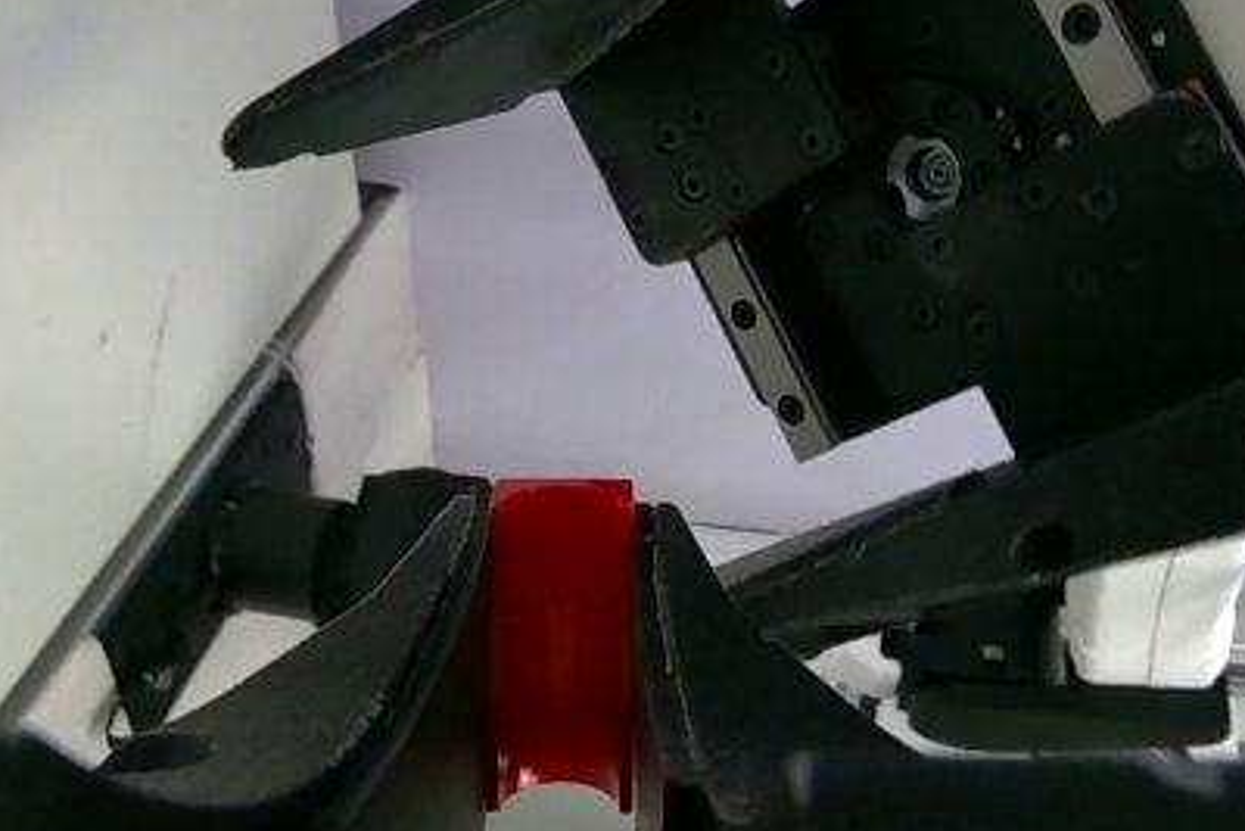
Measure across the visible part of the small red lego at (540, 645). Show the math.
Real size ≈ 1.2 cm
Opposite edges: (487, 645), (636, 645)
Size in pixels = 636 − 487 = 149 px
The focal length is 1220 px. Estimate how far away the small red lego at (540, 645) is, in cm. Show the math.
Distance = focal length × real size / size in pixels = 1220 × 1.2 / 149 = 9.8 cm
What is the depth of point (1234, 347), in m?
0.174
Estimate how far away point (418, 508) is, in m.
0.567
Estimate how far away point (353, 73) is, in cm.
17.5
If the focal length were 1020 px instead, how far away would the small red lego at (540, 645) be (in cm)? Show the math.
Distance = focal length × real size / size in pixels = 1020 × 1.2 / 149 = 8.2 cm
